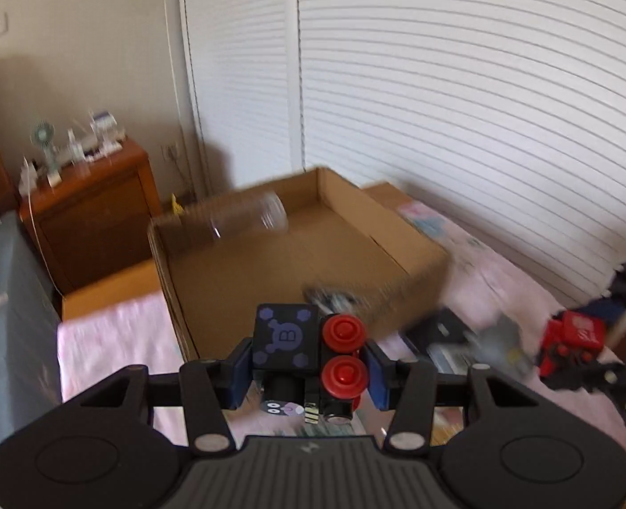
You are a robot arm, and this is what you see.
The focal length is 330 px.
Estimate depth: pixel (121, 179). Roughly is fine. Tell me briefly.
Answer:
90 cm from the camera.
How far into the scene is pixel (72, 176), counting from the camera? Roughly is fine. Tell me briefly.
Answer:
Close to 84 cm.
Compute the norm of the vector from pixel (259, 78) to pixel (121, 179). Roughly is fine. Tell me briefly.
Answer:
Close to 52 cm.
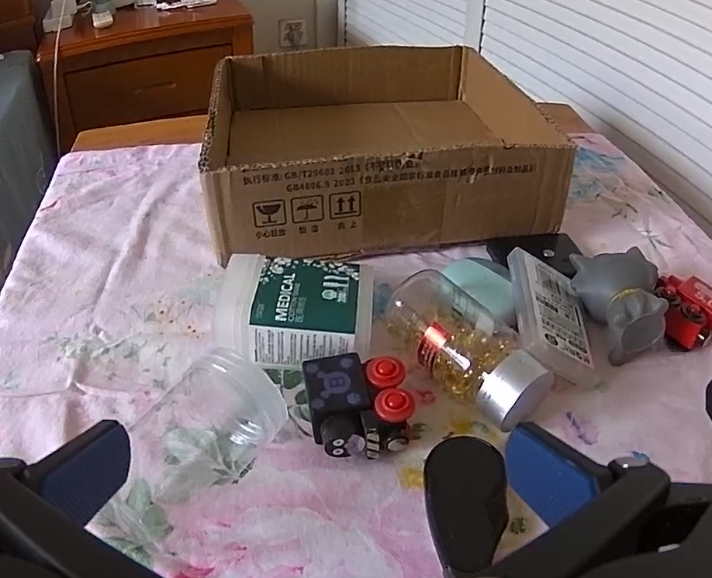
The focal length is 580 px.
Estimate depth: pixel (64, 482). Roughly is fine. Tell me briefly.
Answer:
10 cm from the camera.
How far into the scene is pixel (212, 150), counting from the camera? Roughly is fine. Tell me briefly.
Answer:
Close to 36 cm.
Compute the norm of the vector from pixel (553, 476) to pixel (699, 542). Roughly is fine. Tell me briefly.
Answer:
Close to 6 cm.
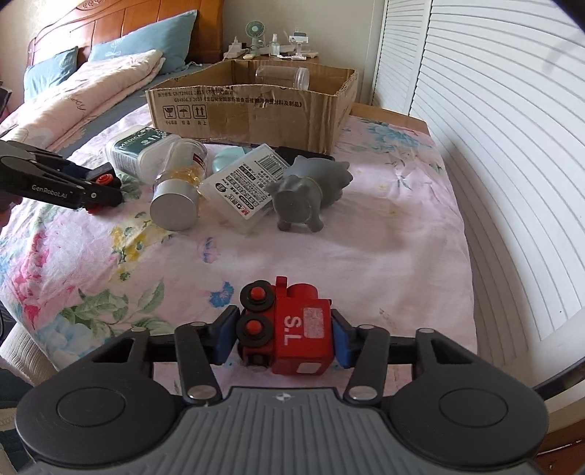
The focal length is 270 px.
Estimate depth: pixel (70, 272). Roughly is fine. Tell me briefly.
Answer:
18 cm from the camera.
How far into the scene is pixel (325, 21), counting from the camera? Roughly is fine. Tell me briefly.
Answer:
Close to 106 cm.
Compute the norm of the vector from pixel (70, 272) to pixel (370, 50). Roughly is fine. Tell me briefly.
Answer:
Close to 161 cm.
